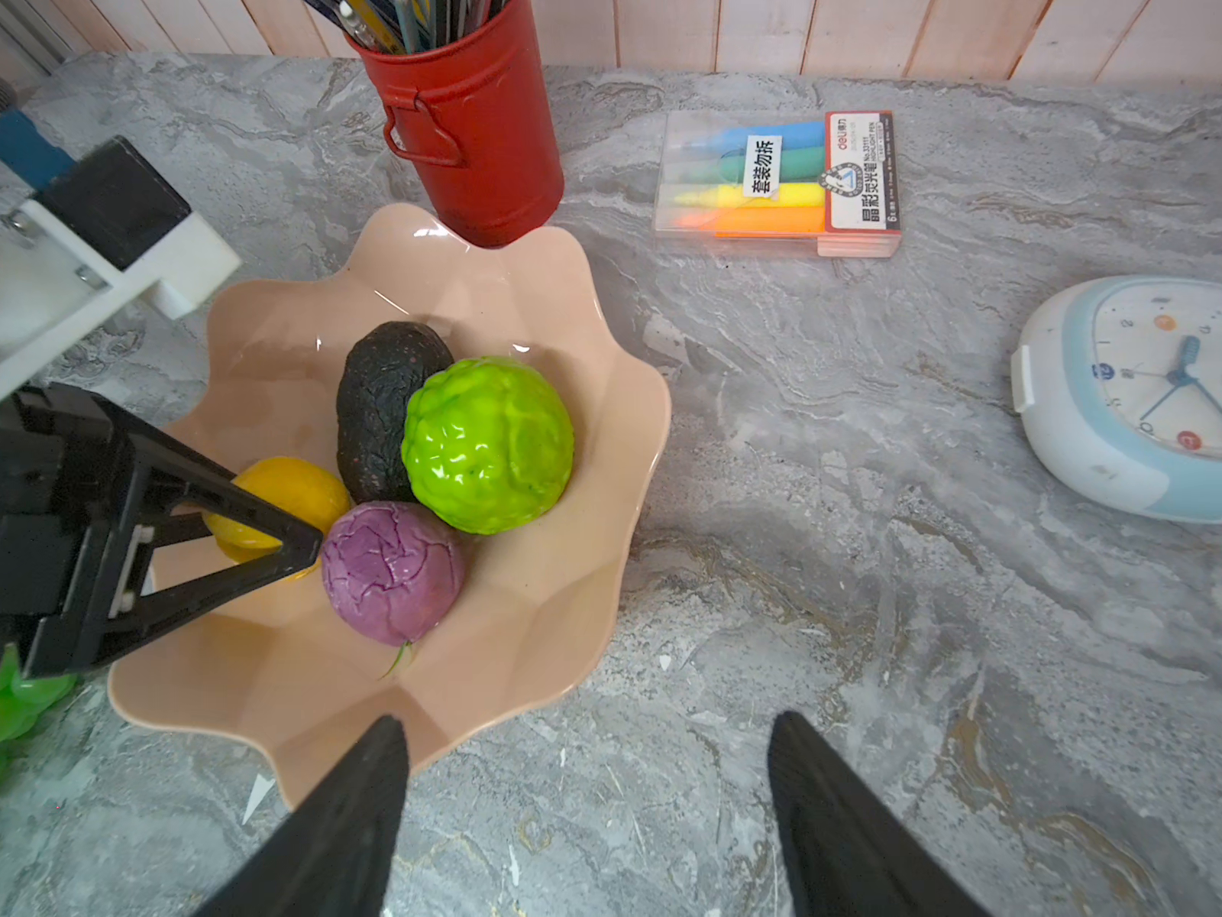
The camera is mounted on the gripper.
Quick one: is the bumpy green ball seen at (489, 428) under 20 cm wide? Yes
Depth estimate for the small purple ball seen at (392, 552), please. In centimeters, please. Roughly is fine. Approximately 21 cm
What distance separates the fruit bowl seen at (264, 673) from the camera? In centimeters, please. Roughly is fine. Approximately 22 cm
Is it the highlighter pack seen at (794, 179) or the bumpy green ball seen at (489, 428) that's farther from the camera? The highlighter pack
